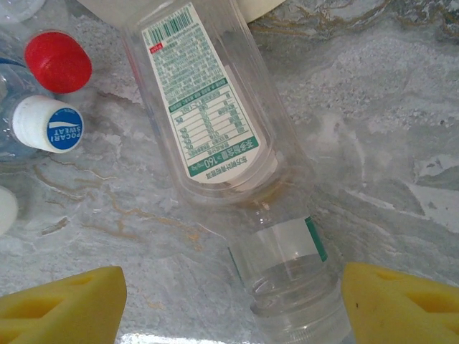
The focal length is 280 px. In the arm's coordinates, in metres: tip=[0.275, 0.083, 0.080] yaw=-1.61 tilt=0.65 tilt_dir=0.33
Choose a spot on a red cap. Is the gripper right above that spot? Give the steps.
Red cap: pixel (57, 61)
Going straight down, the gripper lands at: (251, 263)
Error right in the image ≈ -0.105 m
Error up in the image ≈ 0.109 m
Image right, in the arm's axes = (cos(yaw), sin(yaw)) = (cos(-1.61), sin(-1.61)) = (-0.039, -0.999)
Image up, in the arm's axes = (-sin(yaw), cos(yaw)) = (0.999, -0.039)
Move = error right * image right + error up * image up = -0.105 * (-0.039, -0.999) + 0.109 * (0.999, -0.039) = (0.113, 0.101) m
New position = tip + move = (0.275, 0.083) + (0.113, 0.101) = (0.388, 0.184) m
Distance to move = sqrt(0.113^2 + 0.101^2) = 0.152 m
Lined up (within 0.02 m)? 0.152 >= 0.02, so no
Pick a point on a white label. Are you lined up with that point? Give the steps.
White label: pixel (215, 107)
Going straight down, the gripper lands at: (251, 263)
Error right in the image ≈ -0.007 m
Error up in the image ≈ 0.062 m
Image right, in the arm's axes = (cos(yaw), sin(yaw)) = (cos(-1.61), sin(-1.61)) = (-0.039, -0.999)
Image up, in the arm's axes = (-sin(yaw), cos(yaw)) = (0.999, -0.039)
Move = error right * image right + error up * image up = -0.007 * (-0.039, -0.999) + 0.062 * (0.999, -0.039) = (0.062, 0.005) m
New position = tip + move = (0.275, 0.083) + (0.062, 0.005) = (0.337, 0.088) m
Distance to move = sqrt(0.062^2 + 0.005^2) = 0.062 m
Lined up (within 0.02 m)? 0.062 >= 0.02, so no
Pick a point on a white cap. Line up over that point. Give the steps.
White cap: pixel (46, 122)
Going straight down, the gripper lands at: (251, 263)
Error right in the image ≈ -0.108 m
Error up in the image ≈ 0.072 m
Image right, in the arm's axes = (cos(yaw), sin(yaw)) = (cos(-1.61), sin(-1.61)) = (-0.039, -0.999)
Image up, in the arm's axes = (-sin(yaw), cos(yaw)) = (0.999, -0.039)
Move = error right * image right + error up * image up = -0.108 * (-0.039, -0.999) + 0.072 * (0.999, -0.039) = (0.076, 0.105) m
New position = tip + move = (0.275, 0.083) + (0.076, 0.105) = (0.351, 0.188) m
Distance to move = sqrt(0.076^2 + 0.105^2) = 0.130 m
Lined up before the move (within 0.02 m)? 0.130 >= 0.02, so no
